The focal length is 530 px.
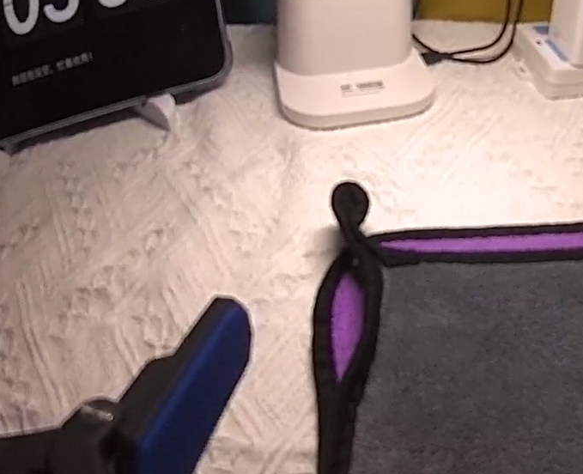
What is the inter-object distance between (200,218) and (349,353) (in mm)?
112

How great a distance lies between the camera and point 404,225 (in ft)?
0.852

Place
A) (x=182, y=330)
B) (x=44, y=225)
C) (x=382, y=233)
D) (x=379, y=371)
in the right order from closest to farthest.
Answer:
(x=379, y=371), (x=182, y=330), (x=382, y=233), (x=44, y=225)

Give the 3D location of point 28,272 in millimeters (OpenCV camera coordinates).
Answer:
(-147, 23, 266)

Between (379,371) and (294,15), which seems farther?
(294,15)

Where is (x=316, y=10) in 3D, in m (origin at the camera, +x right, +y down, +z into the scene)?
(0.011, -0.142, 0.312)

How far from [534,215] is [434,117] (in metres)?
0.100

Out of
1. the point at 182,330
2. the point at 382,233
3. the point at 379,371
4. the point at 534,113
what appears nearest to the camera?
the point at 379,371

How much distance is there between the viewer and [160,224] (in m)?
0.279

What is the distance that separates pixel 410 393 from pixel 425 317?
3.7 cm

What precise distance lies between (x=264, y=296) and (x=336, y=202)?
0.179 ft

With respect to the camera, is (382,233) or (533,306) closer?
(533,306)

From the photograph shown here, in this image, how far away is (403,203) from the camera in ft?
0.888

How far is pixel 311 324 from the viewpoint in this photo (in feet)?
0.749

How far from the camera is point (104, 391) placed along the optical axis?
216 millimetres

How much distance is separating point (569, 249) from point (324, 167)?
0.141 meters

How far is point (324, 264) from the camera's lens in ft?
0.817

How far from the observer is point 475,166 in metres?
0.284

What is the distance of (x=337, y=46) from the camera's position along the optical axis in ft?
1.079

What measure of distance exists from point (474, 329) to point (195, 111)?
23.3cm

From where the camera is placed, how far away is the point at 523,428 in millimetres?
172

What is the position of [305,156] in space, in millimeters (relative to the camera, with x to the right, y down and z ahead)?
(8, -46, 305)

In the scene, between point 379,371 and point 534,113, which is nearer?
point 379,371
